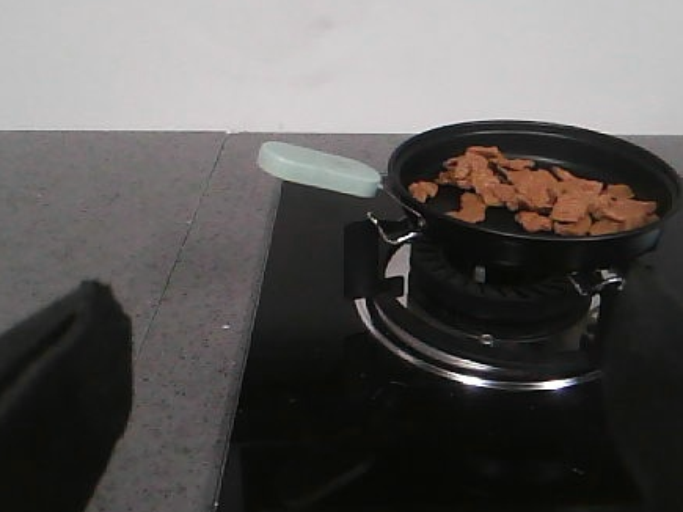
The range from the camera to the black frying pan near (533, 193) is 17.3 inches.
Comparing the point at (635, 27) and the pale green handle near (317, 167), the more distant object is the point at (635, 27).
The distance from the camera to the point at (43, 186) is 24.5 inches.
